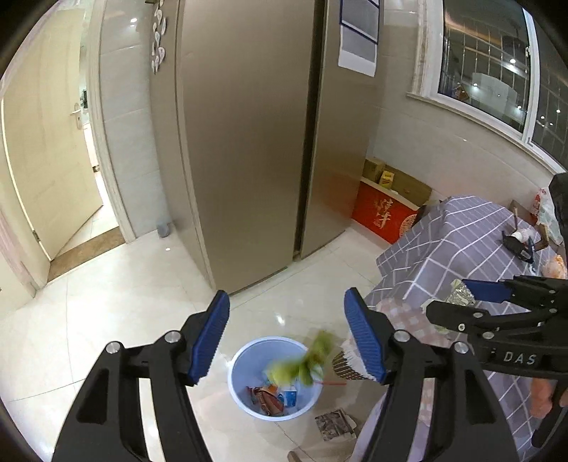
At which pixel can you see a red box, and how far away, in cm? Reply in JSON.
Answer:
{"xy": [383, 213], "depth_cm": 126.5}

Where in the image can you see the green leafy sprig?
[305,364]

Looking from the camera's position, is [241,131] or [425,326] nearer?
[425,326]

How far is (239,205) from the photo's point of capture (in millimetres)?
705

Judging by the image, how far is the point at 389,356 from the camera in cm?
6.6

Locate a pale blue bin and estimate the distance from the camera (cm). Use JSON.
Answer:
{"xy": [245, 363], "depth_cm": 56.6}

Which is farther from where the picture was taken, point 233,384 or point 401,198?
point 401,198

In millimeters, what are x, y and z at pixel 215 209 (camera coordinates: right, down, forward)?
(-220, -87, 652)

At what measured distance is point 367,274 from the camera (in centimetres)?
110.6

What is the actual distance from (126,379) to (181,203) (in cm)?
83.3

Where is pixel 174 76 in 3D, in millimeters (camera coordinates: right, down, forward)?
(-286, -414, 394)

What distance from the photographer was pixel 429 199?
1.177 metres

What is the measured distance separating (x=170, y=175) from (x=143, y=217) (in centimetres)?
57.3

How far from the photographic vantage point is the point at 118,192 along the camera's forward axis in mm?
970

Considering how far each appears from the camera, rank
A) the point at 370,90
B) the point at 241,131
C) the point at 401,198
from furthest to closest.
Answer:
1. the point at 401,198
2. the point at 370,90
3. the point at 241,131

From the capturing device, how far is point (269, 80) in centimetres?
50.7

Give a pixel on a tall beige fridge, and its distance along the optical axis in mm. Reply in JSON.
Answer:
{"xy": [249, 142], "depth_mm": 597}

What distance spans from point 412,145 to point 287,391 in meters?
1.467

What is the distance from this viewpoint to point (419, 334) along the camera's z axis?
227 mm

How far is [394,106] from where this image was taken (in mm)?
1103

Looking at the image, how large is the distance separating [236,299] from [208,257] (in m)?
0.298
